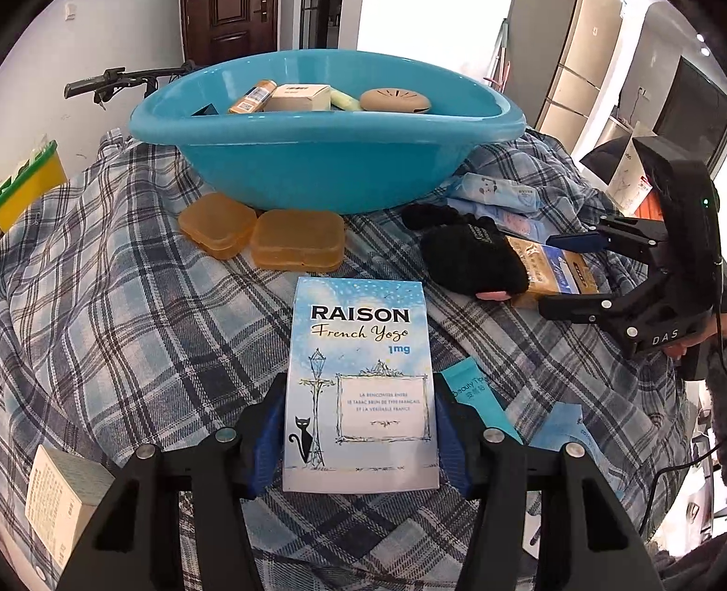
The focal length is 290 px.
As for the point at (568, 242) and the point at (538, 431), the farther away is the point at (568, 242).
The point at (396, 214) and the point at (289, 460) sit about 18cm from each other.
Measured from the camera, the farther of the point at (305, 240) and the point at (296, 134) is the point at (305, 240).
In this image, the depth of the point at (289, 460) is roughly 8cm.
The point at (155, 416) lies at roughly 11cm from the camera.
The depth of the point at (396, 214) is 22cm.
